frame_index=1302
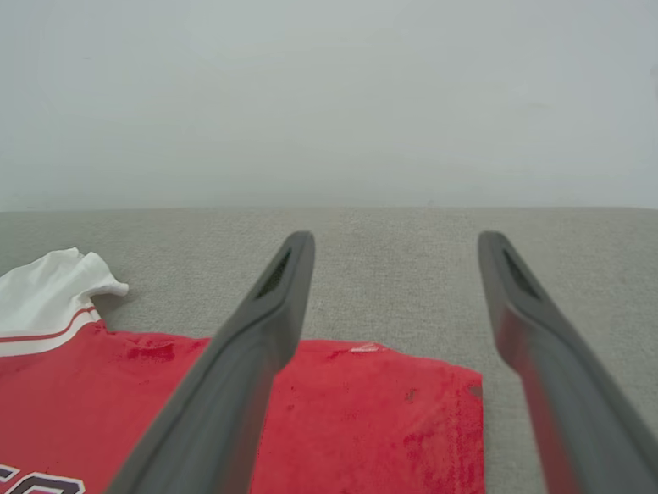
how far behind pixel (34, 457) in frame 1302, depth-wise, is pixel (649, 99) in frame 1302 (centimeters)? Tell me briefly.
Roughly 21.5 centimetres farther from the camera.
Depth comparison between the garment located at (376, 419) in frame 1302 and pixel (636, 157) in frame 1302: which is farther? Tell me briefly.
Farther: pixel (636, 157) in frame 1302
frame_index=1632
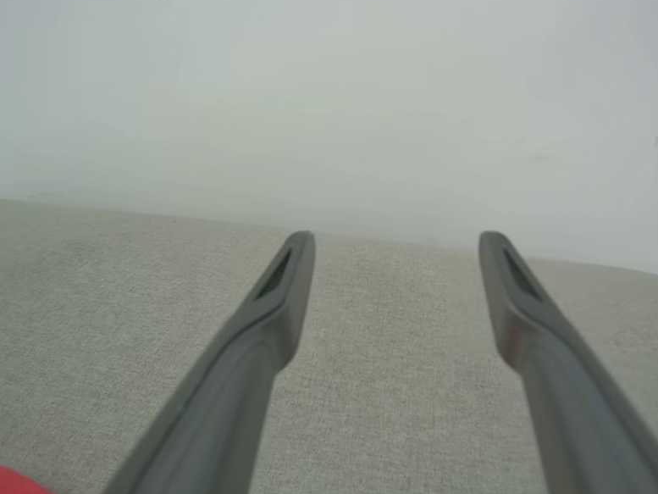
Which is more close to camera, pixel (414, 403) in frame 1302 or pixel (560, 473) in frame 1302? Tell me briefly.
Pixel (560, 473) in frame 1302 is in front.
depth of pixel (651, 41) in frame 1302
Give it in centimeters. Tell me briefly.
About 44.8 centimetres from the camera.
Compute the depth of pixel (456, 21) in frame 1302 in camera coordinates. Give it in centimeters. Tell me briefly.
49.2 centimetres from the camera.
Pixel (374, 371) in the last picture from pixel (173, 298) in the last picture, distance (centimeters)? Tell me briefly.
Roughly 19.2 centimetres.
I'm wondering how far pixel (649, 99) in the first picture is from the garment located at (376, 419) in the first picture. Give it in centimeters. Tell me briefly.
About 55.6 centimetres, straight-line.
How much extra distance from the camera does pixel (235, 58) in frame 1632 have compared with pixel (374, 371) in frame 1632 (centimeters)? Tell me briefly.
About 28.2 centimetres further away.
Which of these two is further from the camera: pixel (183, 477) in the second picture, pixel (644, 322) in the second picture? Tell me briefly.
Pixel (644, 322) in the second picture is further.
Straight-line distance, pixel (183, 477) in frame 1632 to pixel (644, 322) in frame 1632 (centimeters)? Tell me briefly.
That's roughly 43.9 centimetres.
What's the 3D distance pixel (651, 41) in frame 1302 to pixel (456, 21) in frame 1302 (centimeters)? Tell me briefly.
~25.0 centimetres
